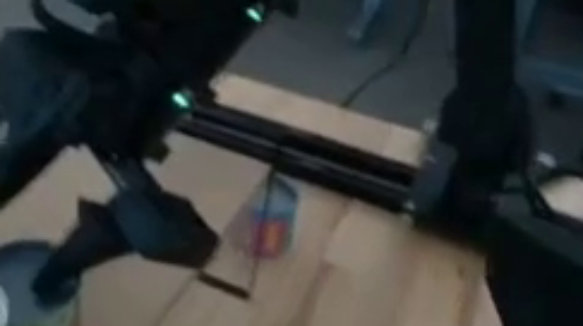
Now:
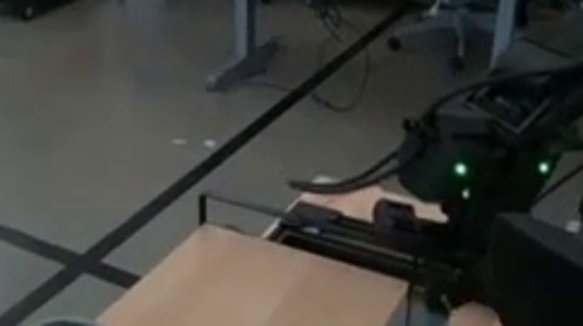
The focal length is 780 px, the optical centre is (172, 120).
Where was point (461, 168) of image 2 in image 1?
moved
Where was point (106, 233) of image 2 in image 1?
out of view
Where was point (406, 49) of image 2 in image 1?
out of view
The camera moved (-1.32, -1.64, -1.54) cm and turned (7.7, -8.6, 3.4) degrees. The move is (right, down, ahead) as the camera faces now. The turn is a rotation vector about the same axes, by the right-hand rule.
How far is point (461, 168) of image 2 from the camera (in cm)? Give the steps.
In image 1: it moved, so can't triangulate
Estimated depth ≈ 61.7 cm
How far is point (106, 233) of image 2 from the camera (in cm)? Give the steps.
In image 1: out of view, so can't triangulate
Estimated depth ≈ 260.7 cm
